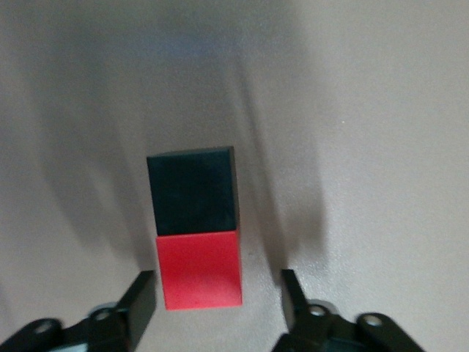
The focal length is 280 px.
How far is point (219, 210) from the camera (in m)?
0.118
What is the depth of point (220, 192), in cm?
11.7
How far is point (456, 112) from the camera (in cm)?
14.3
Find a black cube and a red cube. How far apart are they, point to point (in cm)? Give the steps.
Black cube: at (192, 189), depth ~ 11.7 cm
Red cube: at (199, 269), depth ~ 12.1 cm
Offset in the image plane ~ 3.5 cm
Depth offset = 12.1 - 11.7 = 0.4 cm
Straight-line distance = sqrt(offset in the image plane**2 + depth offset**2) = sqrt(3.5**2 + 0.4**2) = 3.5 cm
